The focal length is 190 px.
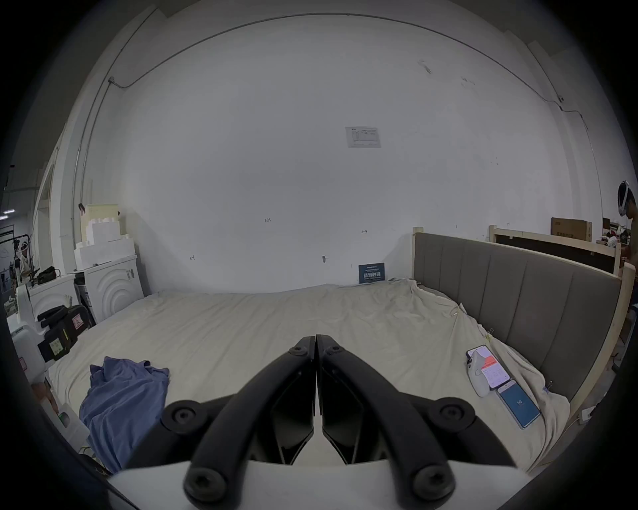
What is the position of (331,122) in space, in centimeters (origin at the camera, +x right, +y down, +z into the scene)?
(7.9, -88.7, 105.9)

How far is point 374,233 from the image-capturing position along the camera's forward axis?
118.9 centimetres

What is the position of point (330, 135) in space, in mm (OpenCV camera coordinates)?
(71, -783, 1078)

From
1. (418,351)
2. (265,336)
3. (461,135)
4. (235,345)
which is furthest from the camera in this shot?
(461,135)

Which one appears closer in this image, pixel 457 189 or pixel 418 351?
pixel 418 351

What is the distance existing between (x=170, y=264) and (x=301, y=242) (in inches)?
43.63

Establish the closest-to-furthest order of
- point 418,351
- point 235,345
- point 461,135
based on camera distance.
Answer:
point 418,351
point 235,345
point 461,135

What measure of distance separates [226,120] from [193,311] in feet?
4.328

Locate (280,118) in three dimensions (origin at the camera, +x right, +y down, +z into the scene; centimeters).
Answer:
(-26.8, -93.9, 105.0)

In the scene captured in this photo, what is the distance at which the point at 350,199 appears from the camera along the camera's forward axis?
3.782 feet

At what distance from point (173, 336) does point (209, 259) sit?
2.327ft

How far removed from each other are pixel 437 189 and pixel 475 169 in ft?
1.595

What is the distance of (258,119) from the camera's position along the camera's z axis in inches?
41.31

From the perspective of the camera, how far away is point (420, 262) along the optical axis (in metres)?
1.017

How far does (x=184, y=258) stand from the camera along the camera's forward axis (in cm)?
122.1

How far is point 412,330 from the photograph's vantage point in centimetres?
59.1

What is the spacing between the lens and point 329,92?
3.308 ft

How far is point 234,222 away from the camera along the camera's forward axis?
1177mm

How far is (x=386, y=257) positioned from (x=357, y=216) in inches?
13.37

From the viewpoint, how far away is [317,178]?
1.131m

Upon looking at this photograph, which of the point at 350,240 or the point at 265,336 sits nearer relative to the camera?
the point at 265,336

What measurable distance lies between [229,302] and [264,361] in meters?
0.615
